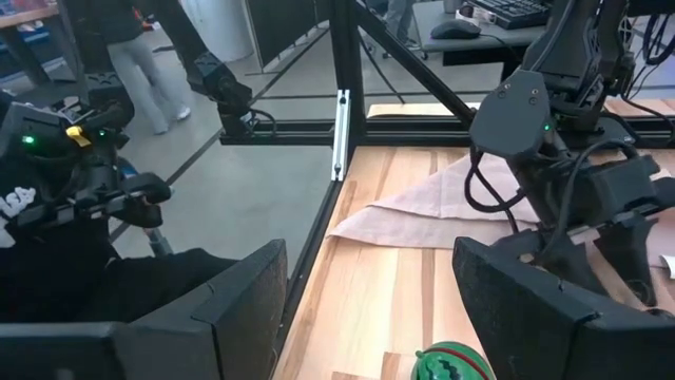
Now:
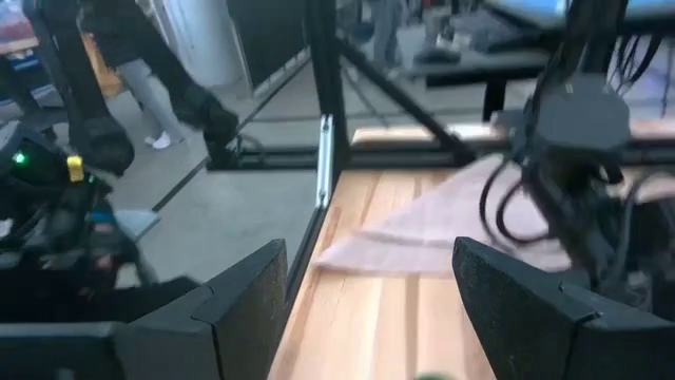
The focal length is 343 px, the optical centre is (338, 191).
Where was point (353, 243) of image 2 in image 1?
[369, 216]
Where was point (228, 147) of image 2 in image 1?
[242, 119]
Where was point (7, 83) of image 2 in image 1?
[18, 56]
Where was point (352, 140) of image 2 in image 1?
[368, 115]
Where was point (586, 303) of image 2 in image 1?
on the gripper
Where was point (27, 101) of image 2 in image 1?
[39, 74]
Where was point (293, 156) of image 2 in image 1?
[307, 132]
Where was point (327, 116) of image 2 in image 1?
[344, 89]
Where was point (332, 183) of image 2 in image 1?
[348, 157]
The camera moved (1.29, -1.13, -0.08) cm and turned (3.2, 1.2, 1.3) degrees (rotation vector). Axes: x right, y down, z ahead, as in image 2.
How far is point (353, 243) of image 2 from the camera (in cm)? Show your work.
Match in image 1: (369, 216)
Lens distortion: small
Corrected for the turn = (369, 216) rotated by (-3.2, -1.2, -1.3) degrees = (363, 235)
Shift in x = 363 − 353 = 10 px
Pixels from centre = 363 − 338 = 25 px
Depth = (focal length × move right − pixels from centre × move ahead) ÷ shift = (343 × 1.29 − 25 × (-0.08)) ÷ 10 = (442.47 − (-2)) ÷ 10 = 444.47 ÷ 10 = 44.4 cm
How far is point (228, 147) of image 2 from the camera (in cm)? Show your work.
Match in image 1: (242, 119)
Lens distortion: small
Corrected for the turn = (242, 119) rotated by (-3.2, -1.2, -1.3) degrees = (234, 141)
Shift in x = 234 − 228 = 6 px, too small to triangulate
Depth ≈ 67.2 cm
